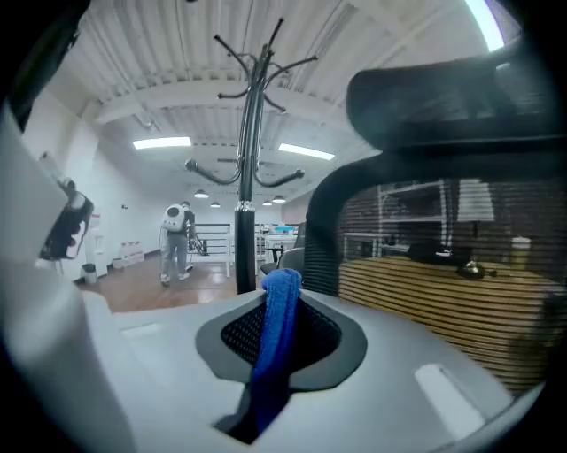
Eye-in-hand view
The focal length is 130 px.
Input: Estimate depth: the cloth located at (276, 340).
Output: 8 centimeters
Input: What's the spatial distance between the cloth located at (276, 340) and the spot at (309, 265)?
Output: 11 centimeters
Input: Which of the spot at (205, 278) and the spot at (257, 317) is at the front, depth-wise?
Output: The spot at (257, 317)
Input: Is the spot at (309, 265) less than 40 centimeters from the camera?
Output: Yes
Input: Give me the range from the camera to the spot at (301, 126).
Output: 242 centimeters
